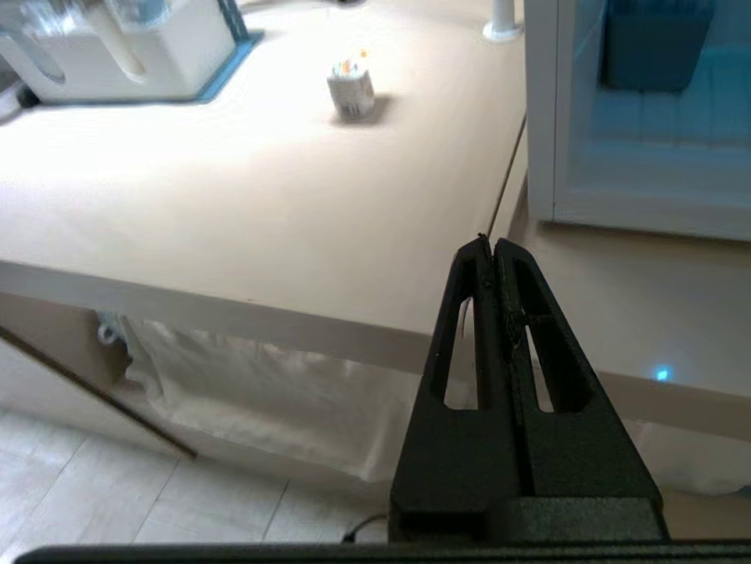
**Question:** To slide the fridge at 542,118 away from the centre of the photo, which side of it should you push on, right or left?
A: left
B: right
**Answer:** A

**Question:** Which side edge of the image, right or left, would the fridge at 542,118 reach if pushed sideways along the longest route out?
A: left
B: right
**Answer:** A

